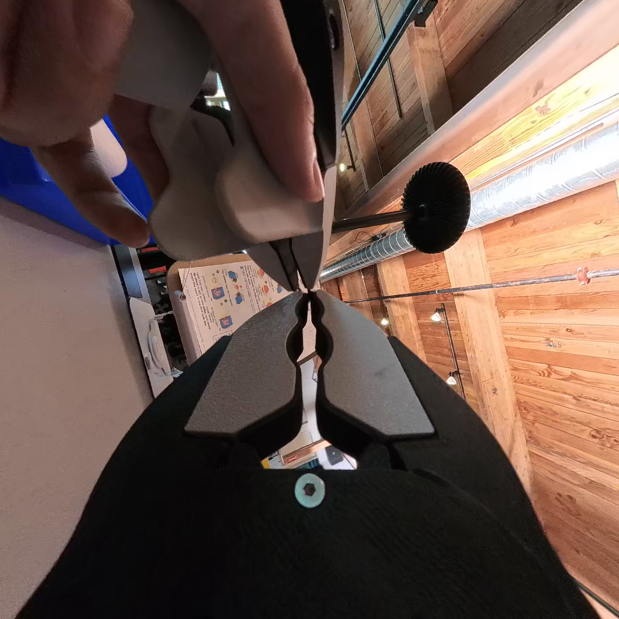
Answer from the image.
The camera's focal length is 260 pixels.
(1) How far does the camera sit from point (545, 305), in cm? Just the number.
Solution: 227.4
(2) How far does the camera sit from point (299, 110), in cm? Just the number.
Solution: 7.5
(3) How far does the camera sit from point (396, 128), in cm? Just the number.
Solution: 334.1
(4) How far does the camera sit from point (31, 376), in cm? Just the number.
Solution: 23.1
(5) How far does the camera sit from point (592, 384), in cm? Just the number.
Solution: 209.9
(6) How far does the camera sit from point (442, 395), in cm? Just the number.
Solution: 7.4
